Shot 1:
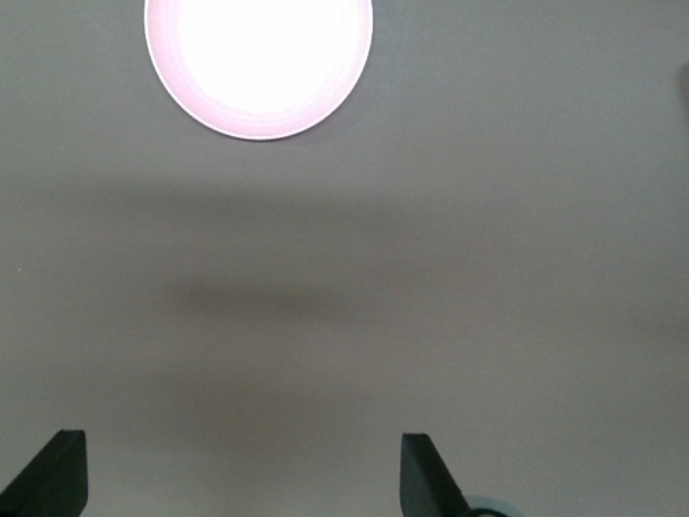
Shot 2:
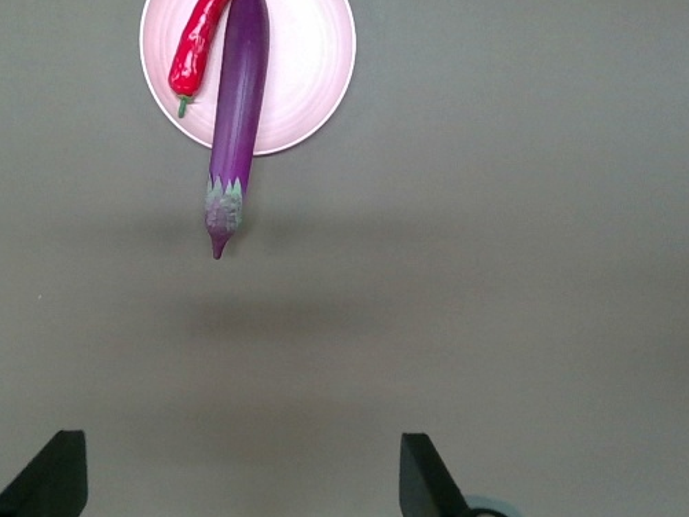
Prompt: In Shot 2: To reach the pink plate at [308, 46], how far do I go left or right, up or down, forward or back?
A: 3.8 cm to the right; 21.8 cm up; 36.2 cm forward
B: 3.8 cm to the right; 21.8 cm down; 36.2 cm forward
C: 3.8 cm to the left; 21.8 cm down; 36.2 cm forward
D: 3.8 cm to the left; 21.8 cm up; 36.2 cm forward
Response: A: 3.8 cm to the right; 21.8 cm up; 36.2 cm forward

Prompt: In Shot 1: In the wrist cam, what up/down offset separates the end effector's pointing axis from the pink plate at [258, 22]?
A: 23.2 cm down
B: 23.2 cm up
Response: B: 23.2 cm up

